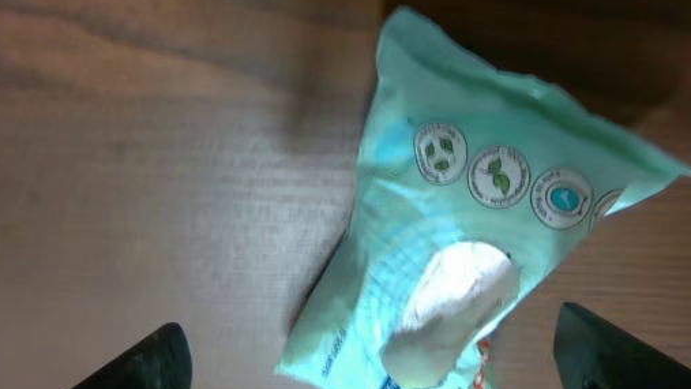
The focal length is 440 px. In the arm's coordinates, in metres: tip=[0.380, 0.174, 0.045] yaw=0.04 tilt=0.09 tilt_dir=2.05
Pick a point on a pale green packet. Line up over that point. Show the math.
Pale green packet: at (495, 167)
Spot straight below the gripper: (362, 296)
Gap right in the image ≈ 0.030 m
Gap up in the image ≈ 0.037 m
Image right, in the arm's axes = (cos(yaw), sin(yaw)) = (cos(0.04), sin(0.04)) = (0.999, 0.040)
Image up, in the arm's axes = (-sin(yaw), cos(yaw)) = (-0.040, 0.999)
Move = gap right × image right + gap up × image up = 0.030 × (0.999, 0.040) + 0.037 × (-0.040, 0.999) = (0.028, 0.038) m
Goal = tip + move = (0.380, 0.174) + (0.028, 0.038) = (0.408, 0.212) m
Length of the move = √(0.028² + 0.038²) = 0.047 m
Lined up already (within 0.02 m)? 0.047 ≥ 0.02, so no
